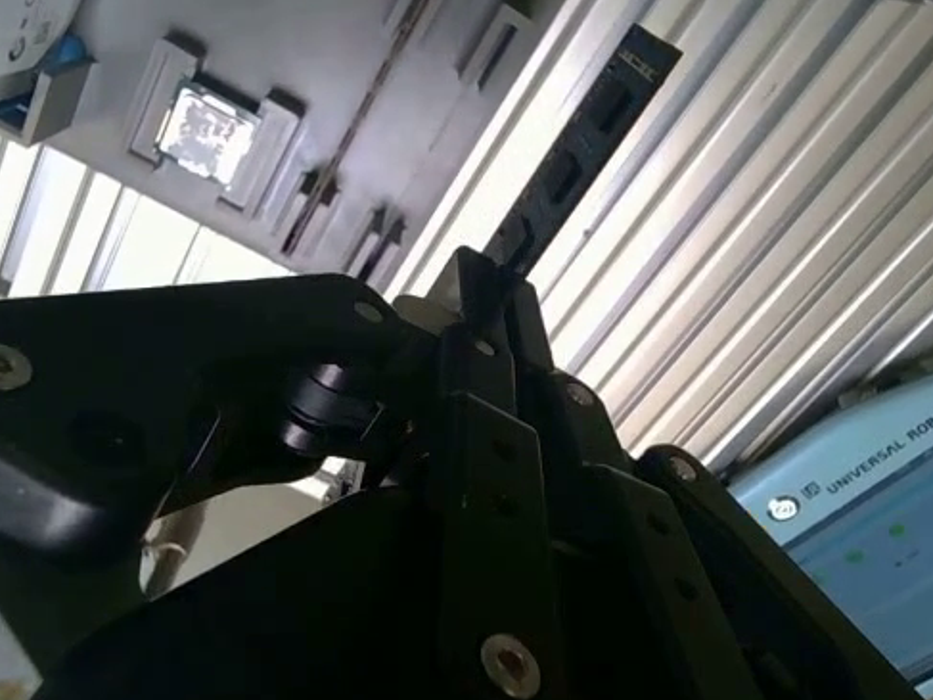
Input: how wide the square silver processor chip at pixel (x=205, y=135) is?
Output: Roughly 3.7 cm
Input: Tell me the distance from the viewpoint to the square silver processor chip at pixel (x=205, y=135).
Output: Roughly 32.4 cm
